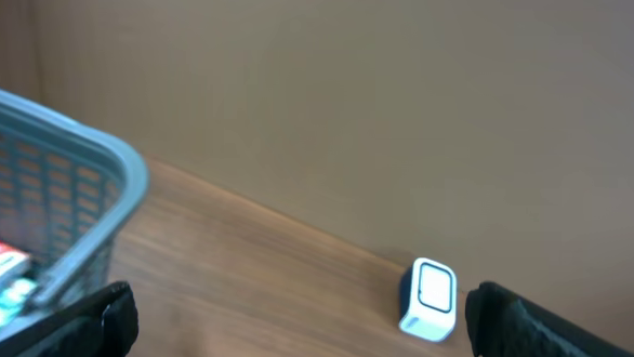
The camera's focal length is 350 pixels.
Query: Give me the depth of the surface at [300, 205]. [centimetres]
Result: Approx. 73.5 cm.
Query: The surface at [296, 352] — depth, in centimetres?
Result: Approx. 55.2 cm.
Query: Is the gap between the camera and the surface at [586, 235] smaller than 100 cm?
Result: Yes.
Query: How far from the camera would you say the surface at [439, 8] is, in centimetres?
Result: Approx. 47.3 cm.
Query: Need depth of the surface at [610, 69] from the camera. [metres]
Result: Approx. 0.473 m.
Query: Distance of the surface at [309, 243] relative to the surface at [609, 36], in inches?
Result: Approx. 22.5 in.
